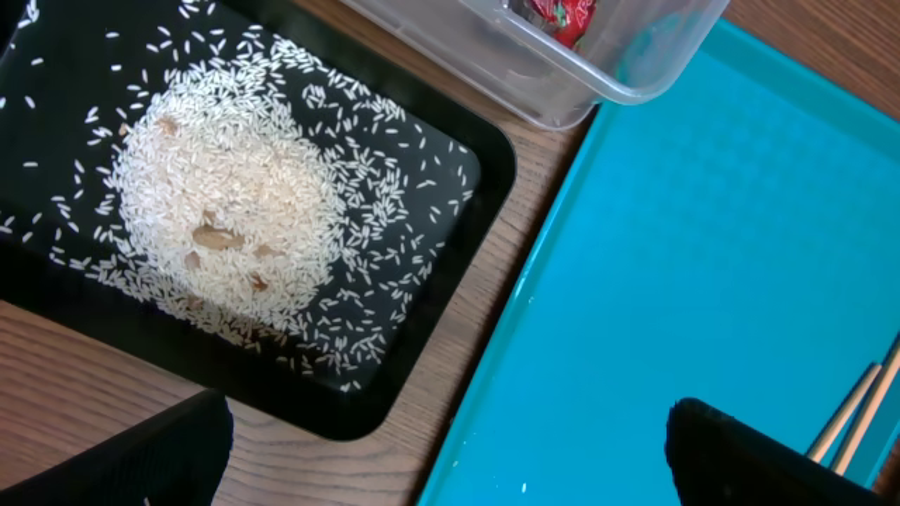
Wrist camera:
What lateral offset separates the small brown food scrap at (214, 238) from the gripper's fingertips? I'd say 131 mm left.
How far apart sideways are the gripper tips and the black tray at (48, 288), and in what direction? Approximately 210 mm left.
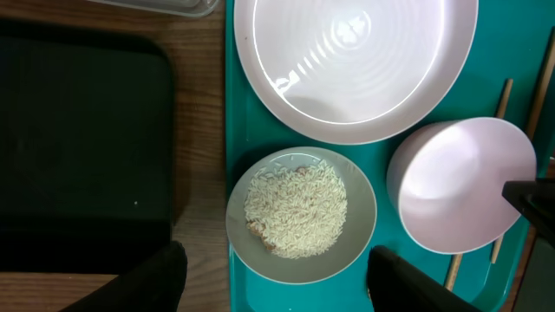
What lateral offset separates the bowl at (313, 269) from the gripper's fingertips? I'd say 32 mm right.
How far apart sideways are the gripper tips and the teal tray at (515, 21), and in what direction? Approximately 205 mm right.
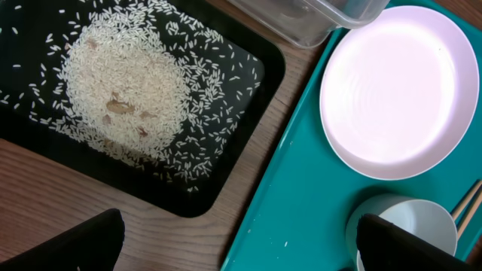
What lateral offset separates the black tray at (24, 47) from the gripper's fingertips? I'd say 206 mm left.
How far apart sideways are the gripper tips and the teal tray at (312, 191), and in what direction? Approximately 85 mm right.
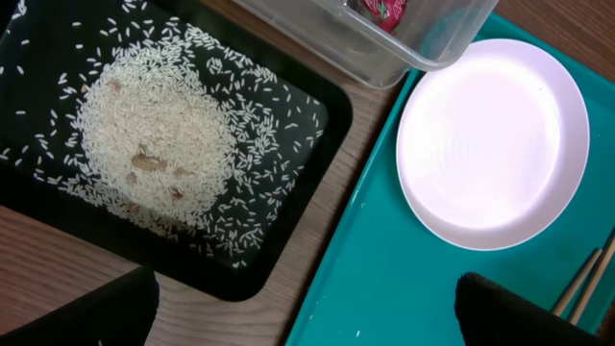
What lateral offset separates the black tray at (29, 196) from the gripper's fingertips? I'd say 213 mm left.
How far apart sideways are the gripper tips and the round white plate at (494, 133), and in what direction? Approximately 175 mm right.
